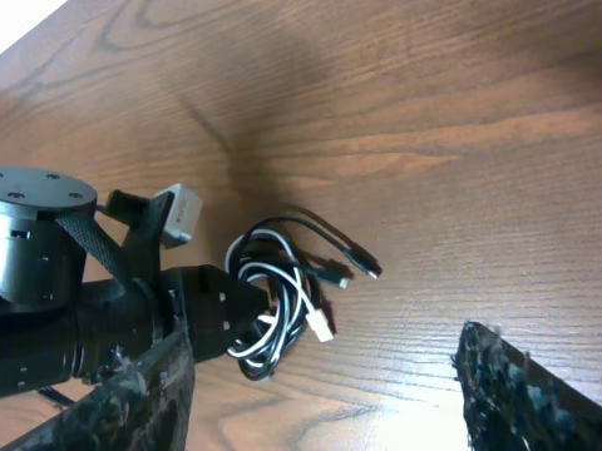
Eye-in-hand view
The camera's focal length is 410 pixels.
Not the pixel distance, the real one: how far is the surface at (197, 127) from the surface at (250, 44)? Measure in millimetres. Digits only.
101
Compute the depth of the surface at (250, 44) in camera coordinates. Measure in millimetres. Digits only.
396
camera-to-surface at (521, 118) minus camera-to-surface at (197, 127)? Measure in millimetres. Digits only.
-176
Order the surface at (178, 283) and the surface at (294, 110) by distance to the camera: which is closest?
surface at (178, 283)
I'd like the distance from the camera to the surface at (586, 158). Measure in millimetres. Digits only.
237
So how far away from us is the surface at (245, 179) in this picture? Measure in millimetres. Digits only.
393
